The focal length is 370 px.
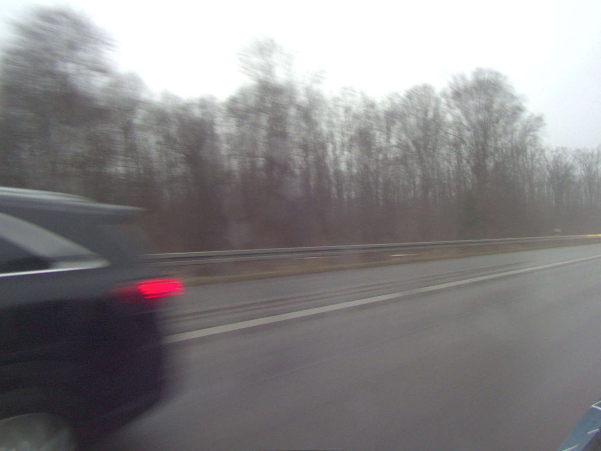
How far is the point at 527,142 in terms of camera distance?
52.7 m

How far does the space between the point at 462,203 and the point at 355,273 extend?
132 ft

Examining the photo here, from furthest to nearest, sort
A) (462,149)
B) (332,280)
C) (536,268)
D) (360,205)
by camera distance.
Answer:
(462,149) > (360,205) > (536,268) > (332,280)

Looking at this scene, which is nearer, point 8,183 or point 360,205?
point 8,183

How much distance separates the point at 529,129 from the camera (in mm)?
52840

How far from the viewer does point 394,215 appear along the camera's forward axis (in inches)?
2125

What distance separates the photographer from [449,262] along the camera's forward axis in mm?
14735

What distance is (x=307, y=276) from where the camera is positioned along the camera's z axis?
10.6m

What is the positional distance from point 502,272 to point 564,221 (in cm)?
6263

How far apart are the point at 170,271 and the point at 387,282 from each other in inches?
325

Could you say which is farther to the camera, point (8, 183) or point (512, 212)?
point (512, 212)

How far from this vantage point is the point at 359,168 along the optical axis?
61.4ft

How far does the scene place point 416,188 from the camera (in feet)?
187

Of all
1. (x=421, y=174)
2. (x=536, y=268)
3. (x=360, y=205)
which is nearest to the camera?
(x=536, y=268)

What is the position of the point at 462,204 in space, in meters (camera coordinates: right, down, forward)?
(20.38, -2.53, 46.55)

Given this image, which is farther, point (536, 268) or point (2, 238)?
point (536, 268)

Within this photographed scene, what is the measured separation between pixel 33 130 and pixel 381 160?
141 ft

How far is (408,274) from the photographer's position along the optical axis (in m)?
11.2

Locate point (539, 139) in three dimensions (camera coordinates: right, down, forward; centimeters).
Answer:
(3110, -1074, 4800)

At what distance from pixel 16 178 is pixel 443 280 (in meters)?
9.73

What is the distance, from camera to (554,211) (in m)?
62.3

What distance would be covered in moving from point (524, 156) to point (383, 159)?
64.3 feet

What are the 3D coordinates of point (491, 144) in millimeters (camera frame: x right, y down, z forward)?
(27000, -11058, 52236)
